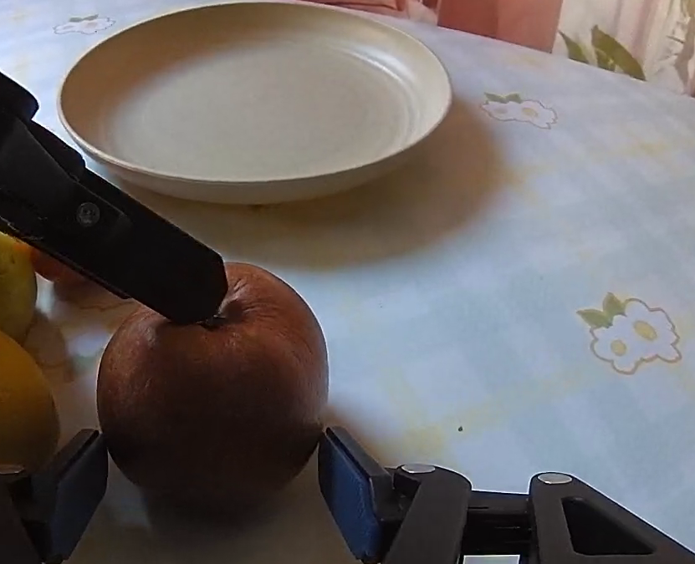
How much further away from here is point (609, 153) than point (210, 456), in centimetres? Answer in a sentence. Depth-wise, point (609, 153) exceeds point (210, 456) by 20.2cm.
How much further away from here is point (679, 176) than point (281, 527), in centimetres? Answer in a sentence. Depth-wise, point (679, 176) exceeds point (281, 527) by 14.9cm.
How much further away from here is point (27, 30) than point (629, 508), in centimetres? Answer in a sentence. Depth-wise, point (27, 30) exceeds point (629, 508) by 22.5cm.
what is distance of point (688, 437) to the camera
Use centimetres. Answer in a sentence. From the viewpoint of this photo, point (688, 437) is 19.8cm away.
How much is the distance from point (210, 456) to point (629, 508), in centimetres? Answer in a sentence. Point (210, 456) and point (629, 508) are 13.8cm apart.
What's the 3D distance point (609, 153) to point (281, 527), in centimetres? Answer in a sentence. The straight-line distance between point (609, 153) and point (281, 527) is 26.7cm.
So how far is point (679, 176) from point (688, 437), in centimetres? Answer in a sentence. The vector from point (679, 176) to point (688, 437) has a length of 17.5cm.
